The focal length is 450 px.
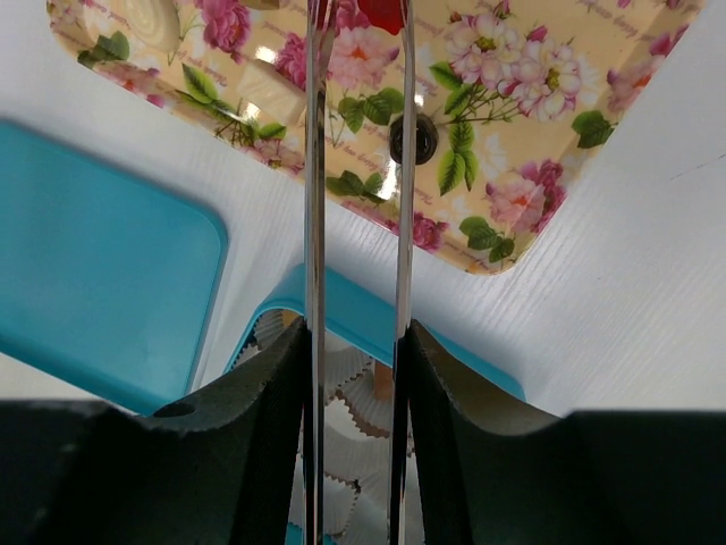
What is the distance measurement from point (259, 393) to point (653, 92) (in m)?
0.243

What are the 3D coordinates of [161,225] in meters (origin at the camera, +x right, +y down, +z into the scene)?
(-0.136, -0.031, 0.296)

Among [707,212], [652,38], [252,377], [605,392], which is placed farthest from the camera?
[605,392]

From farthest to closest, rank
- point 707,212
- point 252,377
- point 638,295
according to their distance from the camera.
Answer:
point 638,295 → point 707,212 → point 252,377

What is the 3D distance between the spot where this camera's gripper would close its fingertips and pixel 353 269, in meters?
0.137

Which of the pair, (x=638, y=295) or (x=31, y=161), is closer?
(x=638, y=295)

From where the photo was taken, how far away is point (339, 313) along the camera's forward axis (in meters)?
0.249

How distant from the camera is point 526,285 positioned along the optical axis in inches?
10.60

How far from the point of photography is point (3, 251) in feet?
1.074

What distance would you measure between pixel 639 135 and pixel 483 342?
14.6 cm

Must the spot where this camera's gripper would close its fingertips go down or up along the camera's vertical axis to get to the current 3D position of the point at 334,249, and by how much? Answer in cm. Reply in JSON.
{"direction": "up", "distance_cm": 3.2}

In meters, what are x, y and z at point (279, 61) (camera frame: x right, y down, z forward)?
(-0.047, -0.115, 0.242)

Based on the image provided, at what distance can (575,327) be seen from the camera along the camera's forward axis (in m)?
0.274

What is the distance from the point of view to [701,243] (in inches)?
9.58

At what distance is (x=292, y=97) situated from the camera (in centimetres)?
23.5

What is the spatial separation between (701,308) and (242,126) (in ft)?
0.946

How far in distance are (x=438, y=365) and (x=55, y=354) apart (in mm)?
375

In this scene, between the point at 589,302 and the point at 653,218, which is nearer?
the point at 653,218

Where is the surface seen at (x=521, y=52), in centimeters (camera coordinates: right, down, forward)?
(7.9, -11.0, 22.1)

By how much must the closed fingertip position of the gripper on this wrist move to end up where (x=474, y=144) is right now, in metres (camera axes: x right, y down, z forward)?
(0.063, -0.087, 0.093)

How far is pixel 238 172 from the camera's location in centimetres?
27.3

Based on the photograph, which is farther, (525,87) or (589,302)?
(589,302)

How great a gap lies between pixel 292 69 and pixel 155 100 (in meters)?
0.080

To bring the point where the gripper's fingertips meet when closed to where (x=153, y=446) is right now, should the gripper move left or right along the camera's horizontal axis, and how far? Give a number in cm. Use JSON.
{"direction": "left", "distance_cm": 1.7}

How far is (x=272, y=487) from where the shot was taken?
80 millimetres

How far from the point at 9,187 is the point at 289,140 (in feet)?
0.686

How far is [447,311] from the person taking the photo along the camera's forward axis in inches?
11.22
